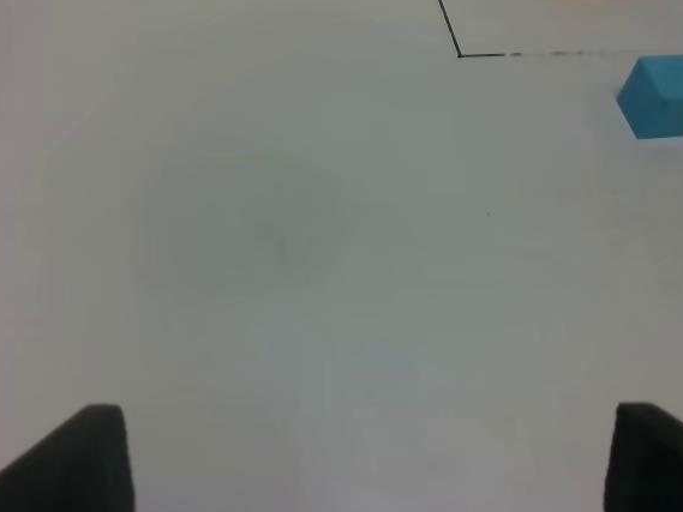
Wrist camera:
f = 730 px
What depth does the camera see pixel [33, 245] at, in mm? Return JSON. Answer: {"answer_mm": 401}
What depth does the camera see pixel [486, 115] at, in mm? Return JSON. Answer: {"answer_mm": 491}
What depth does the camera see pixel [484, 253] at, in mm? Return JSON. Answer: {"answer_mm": 426}
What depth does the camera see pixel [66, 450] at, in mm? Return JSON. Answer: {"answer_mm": 102}
